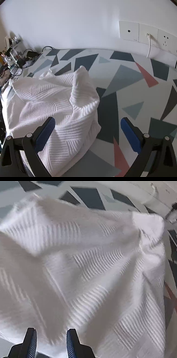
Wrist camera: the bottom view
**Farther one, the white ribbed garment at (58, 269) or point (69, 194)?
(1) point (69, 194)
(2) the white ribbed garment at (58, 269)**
(1) point (69, 194)

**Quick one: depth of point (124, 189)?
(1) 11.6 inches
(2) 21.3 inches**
(2) 21.3 inches

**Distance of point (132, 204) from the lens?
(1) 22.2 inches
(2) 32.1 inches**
(1) 22.2 inches

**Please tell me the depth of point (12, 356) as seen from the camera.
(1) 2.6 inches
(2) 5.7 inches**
(1) 2.6 inches

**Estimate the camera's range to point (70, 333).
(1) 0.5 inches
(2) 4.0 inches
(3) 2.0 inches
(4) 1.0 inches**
(2) 4.0 inches

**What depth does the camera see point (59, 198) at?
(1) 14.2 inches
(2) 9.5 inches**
(1) 14.2 inches

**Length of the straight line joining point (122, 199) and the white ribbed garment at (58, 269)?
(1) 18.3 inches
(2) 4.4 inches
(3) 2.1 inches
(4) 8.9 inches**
(1) 18.3 inches

